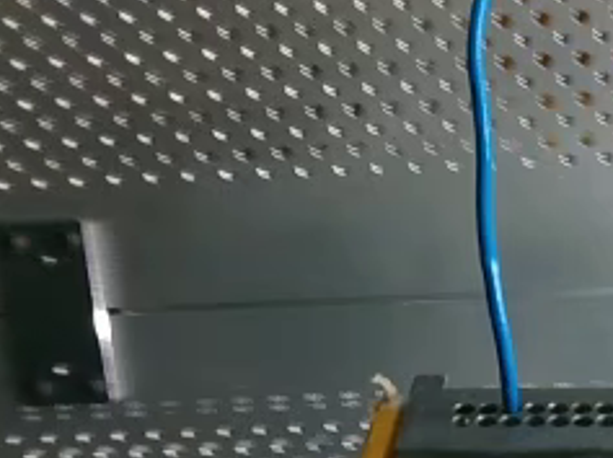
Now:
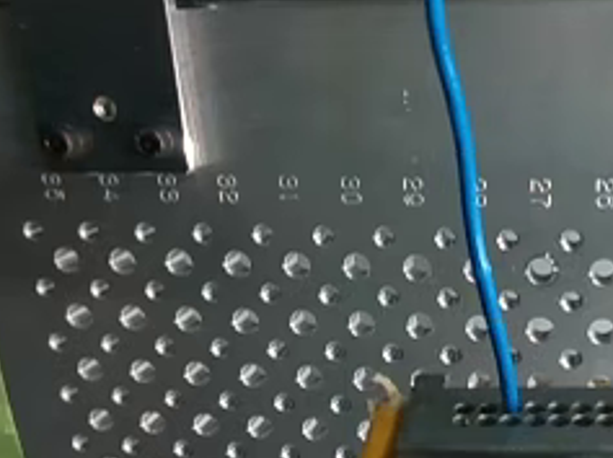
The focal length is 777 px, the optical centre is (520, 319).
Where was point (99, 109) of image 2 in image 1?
[58, 370]
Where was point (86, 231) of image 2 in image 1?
[51, 438]
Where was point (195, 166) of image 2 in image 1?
[115, 397]
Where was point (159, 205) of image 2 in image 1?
[93, 420]
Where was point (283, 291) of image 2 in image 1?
out of view
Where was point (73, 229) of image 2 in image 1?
[38, 438]
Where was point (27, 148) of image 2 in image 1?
[14, 394]
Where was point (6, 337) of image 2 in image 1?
out of view
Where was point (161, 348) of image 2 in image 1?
out of view
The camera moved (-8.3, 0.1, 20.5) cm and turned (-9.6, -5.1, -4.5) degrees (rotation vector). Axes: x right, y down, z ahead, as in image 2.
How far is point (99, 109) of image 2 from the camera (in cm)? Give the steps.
Same point in image 1: (58, 370)
Lens distortion: small
Without the rotation = (58, 370) rotated by (9.6, 5.1, 4.5) degrees = (147, 208)
Parallax in y = 208 − 109 = 99 px
Pixels from centre = 208 − 319 = -111 px
Depth = (focal length × move down − pixels from centre × move ahead) ÷ parallax = (777 × 0.1 − (-111) × 20.5) ÷ 99 = (77.7 − (-2275.5)) ÷ 99 = 2353.2 ÷ 99 = 23.8 cm
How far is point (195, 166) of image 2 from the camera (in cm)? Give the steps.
Same point in image 1: (115, 397)
Lens distortion: small
Without the rotation = (115, 397) rotated by (9.6, 5.1, 4.5) degrees = (199, 238)
Parallax in y = 238 − 166 = 72 px
Pixels from centre = 238 − 319 = -81 px
Depth = (focal length × move down − pixels from centre × move ahead) ÷ parallax = (777 × 0.1 − (-81) × 20.5) ÷ 72 = (77.7 − (-1660.5)) ÷ 72 = 1738.2 ÷ 72 = 24.1 cm
